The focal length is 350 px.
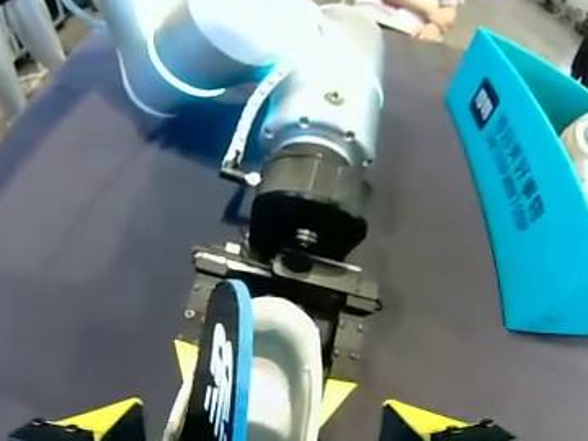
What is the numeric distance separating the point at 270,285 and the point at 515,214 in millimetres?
258

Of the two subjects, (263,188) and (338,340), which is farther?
(338,340)

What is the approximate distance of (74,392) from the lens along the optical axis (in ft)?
0.671

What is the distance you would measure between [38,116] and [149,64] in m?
0.256

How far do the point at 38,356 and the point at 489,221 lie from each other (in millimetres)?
471

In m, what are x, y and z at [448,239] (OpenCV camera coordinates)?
(0.159, 0.014, 0.331)

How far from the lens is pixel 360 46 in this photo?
0.936 ft

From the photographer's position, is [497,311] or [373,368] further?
[497,311]

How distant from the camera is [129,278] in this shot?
0.872 ft

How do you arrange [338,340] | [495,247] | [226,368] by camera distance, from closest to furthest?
[226,368]
[338,340]
[495,247]

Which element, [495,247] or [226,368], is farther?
[495,247]

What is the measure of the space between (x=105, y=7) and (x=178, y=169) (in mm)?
199

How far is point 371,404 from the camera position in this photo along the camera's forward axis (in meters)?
0.233

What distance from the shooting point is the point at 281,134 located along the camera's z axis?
25.7cm

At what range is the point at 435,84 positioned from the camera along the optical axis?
0.509 metres

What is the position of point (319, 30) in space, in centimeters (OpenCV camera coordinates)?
(2.5, -17.0, 27.1)

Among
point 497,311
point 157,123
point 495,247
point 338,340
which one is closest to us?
point 338,340

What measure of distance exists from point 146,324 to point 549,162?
0.381 m

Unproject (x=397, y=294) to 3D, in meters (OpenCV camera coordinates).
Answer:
(0.092, 0.063, 0.288)

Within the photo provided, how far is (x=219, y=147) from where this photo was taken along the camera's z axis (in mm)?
359

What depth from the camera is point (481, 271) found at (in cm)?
31.4

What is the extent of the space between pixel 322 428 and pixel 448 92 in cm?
48.4

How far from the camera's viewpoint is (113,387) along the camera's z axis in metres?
0.213
